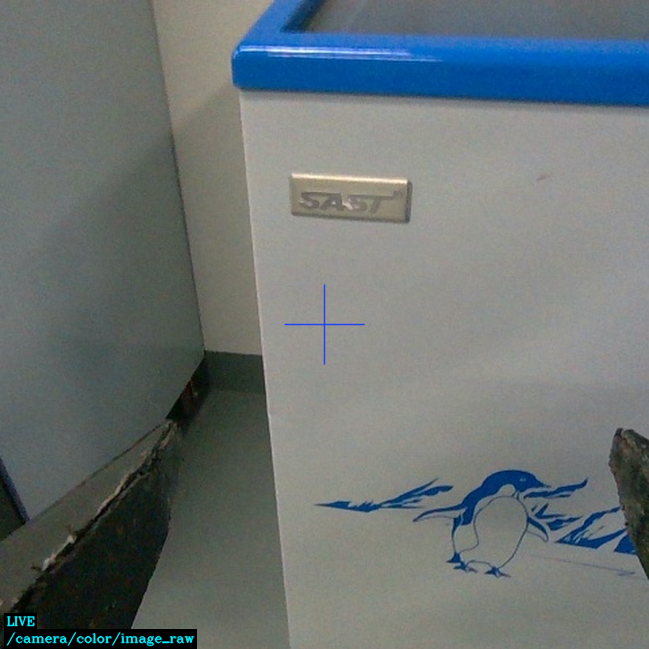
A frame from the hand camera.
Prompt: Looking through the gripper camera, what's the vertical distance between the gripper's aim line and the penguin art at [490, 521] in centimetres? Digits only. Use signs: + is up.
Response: -27.5

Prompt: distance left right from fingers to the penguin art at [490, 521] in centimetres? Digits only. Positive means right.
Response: 10.5

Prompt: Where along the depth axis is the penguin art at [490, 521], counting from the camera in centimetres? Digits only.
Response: 42.8

